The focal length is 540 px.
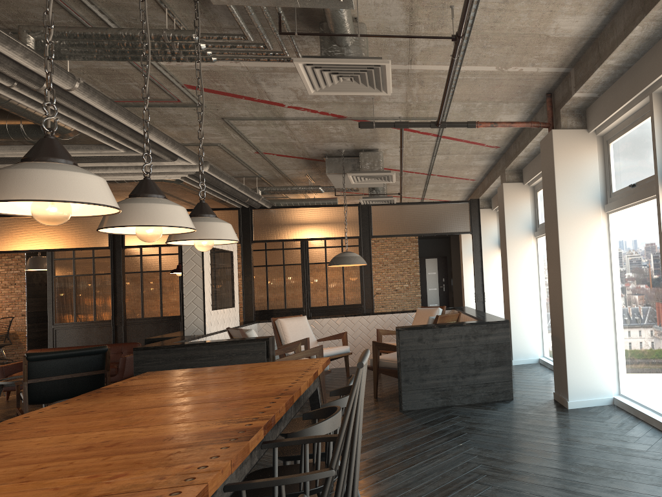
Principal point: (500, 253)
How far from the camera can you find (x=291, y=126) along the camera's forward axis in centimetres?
603

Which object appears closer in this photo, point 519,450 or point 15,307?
point 519,450

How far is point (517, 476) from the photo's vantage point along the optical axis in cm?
342

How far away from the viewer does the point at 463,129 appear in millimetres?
6534

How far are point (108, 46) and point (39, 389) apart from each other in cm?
414

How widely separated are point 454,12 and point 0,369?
8.12 metres

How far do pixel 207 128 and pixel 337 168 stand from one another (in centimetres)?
187

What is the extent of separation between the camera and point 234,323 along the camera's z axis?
285 inches

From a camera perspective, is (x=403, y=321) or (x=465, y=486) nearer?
(x=465, y=486)

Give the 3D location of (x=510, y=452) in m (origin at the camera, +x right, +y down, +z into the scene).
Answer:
(0.07, 1.44, 3.89)

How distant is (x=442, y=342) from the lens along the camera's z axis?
5481mm

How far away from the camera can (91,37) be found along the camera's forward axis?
129 inches

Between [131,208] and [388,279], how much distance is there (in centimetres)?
1213

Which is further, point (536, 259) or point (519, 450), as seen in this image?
point (536, 259)

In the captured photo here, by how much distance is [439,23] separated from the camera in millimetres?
3835

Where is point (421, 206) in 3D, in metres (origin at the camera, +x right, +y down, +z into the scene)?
(-1.44, -0.86, 9.71)

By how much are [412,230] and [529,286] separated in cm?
280

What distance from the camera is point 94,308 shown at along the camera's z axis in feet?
31.4

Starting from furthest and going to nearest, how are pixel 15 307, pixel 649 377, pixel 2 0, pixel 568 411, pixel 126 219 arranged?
pixel 15 307 → pixel 568 411 → pixel 649 377 → pixel 2 0 → pixel 126 219

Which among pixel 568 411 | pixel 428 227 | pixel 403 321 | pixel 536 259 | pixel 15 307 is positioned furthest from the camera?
pixel 15 307

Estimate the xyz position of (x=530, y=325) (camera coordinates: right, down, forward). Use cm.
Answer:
(43, 106, 790)

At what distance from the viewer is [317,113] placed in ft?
18.5

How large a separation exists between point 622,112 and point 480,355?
2746 millimetres
